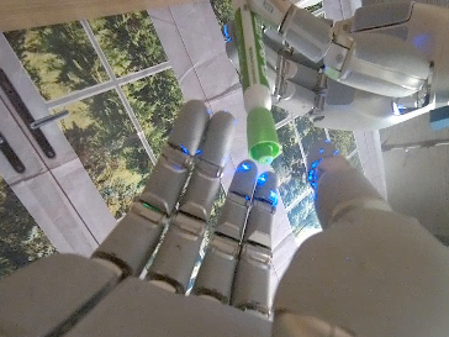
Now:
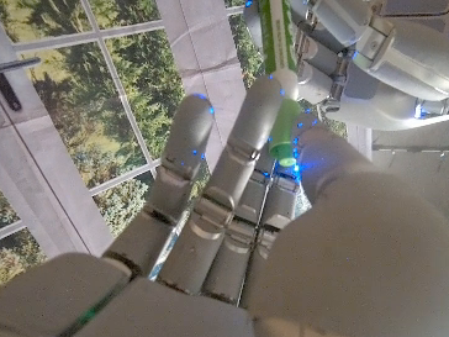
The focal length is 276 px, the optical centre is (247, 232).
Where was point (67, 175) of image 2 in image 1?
[97, 209]
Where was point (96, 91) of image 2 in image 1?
[117, 132]
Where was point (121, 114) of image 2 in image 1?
[140, 148]
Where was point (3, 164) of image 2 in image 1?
[42, 206]
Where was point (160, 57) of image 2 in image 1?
[170, 93]
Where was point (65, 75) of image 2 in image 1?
[90, 122]
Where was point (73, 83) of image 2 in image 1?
[97, 127]
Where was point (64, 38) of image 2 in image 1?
[87, 90]
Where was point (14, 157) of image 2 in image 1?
[51, 198]
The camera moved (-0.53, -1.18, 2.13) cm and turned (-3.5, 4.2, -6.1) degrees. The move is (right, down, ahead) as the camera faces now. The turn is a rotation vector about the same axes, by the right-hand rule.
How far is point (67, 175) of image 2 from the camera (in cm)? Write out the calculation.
In image 1: (97, 209)
Lens distortion: small, but non-square pixels can throw off triangulation
Depth by eye ≈ 43.8 cm
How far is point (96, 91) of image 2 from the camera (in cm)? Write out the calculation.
In image 1: (117, 132)
Lens distortion: small, but non-square pixels can throw off triangulation
Depth by eye ≈ 44.0 cm
